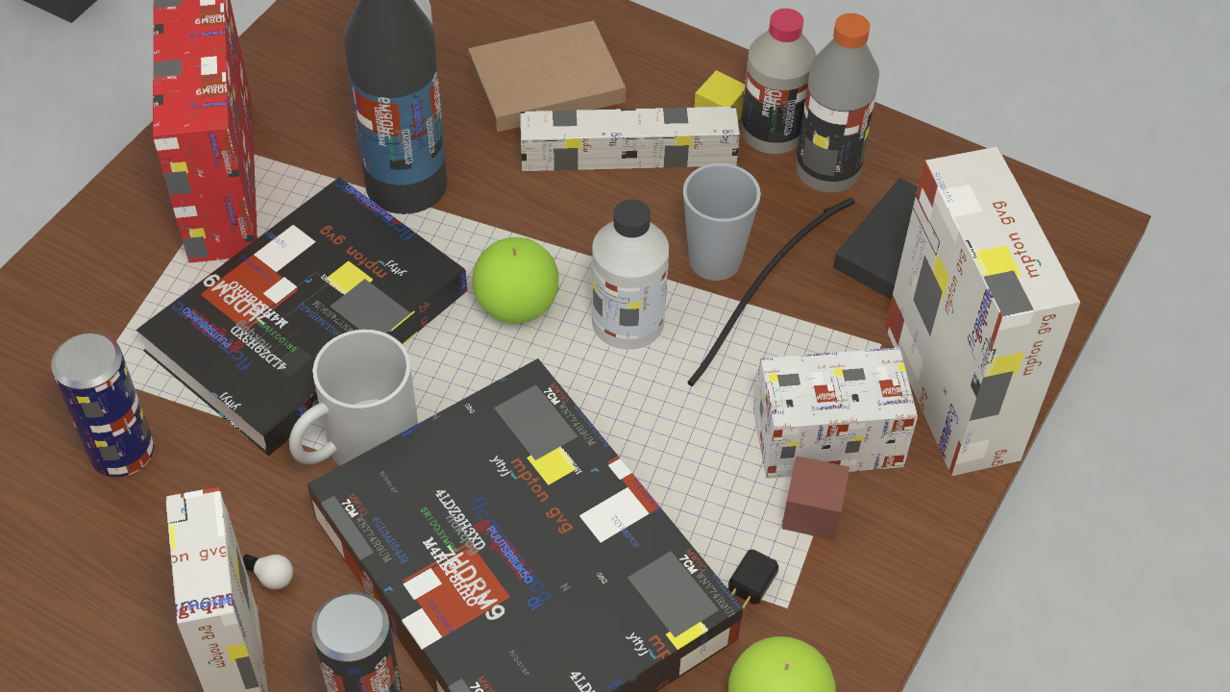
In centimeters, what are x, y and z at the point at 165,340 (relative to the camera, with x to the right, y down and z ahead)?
(-37.8, -0.4, 147.0)

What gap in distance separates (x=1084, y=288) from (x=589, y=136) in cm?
46.5

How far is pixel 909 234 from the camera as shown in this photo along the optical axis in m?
1.42

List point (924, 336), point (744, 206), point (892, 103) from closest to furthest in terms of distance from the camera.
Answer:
point (924, 336) → point (744, 206) → point (892, 103)

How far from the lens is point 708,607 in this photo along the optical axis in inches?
51.32

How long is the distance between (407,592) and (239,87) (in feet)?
1.72

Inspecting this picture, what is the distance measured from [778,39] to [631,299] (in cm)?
28.7

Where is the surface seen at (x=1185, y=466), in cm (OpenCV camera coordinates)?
(71.5, 15.1, 219.2)

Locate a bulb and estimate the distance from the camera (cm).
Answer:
(270, 570), 134.8 cm

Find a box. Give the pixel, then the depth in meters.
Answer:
(978, 309), 1.307 meters

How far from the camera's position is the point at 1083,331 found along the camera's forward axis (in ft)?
5.02

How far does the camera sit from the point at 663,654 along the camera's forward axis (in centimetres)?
128.1

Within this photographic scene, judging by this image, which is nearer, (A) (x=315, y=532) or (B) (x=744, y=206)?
(A) (x=315, y=532)

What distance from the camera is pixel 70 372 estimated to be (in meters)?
1.32

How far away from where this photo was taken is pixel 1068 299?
1276 mm

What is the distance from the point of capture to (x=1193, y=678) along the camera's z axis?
6.627 ft

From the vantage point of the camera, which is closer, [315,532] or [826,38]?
[315,532]

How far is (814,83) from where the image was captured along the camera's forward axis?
1532mm

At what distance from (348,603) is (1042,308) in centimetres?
54.0
